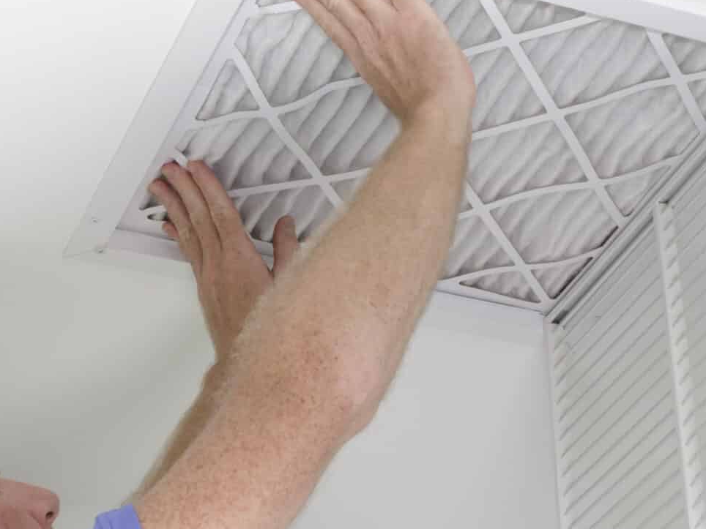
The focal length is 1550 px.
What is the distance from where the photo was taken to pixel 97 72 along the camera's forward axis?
1727mm

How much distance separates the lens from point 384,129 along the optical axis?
5.94 ft

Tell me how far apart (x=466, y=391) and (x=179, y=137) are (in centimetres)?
66

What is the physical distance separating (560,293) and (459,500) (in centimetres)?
50

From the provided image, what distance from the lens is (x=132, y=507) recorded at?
1229 mm

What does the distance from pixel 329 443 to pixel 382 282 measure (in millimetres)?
167

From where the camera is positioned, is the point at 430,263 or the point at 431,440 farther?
the point at 431,440

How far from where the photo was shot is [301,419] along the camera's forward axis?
4.12ft

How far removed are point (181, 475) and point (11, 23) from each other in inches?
25.3

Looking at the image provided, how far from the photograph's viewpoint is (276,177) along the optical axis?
189 cm

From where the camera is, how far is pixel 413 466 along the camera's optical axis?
2397 mm

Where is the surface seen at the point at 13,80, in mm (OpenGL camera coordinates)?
(-378, 204, -1732)

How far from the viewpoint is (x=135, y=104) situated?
5.83 ft

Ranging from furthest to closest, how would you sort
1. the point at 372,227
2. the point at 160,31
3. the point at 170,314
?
the point at 170,314
the point at 160,31
the point at 372,227

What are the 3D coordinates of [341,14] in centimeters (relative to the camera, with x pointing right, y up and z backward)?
(-1, 26, -161)

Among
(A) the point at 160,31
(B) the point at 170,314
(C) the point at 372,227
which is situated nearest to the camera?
(C) the point at 372,227

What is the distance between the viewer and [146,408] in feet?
7.46

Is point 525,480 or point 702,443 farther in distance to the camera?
point 525,480

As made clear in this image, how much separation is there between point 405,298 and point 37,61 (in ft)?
1.88

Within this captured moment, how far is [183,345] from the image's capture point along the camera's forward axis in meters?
2.14

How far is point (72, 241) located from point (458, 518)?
90 centimetres

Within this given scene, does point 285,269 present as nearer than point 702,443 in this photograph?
Yes

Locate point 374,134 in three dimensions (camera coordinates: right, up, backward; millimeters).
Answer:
(25, 152, -1818)
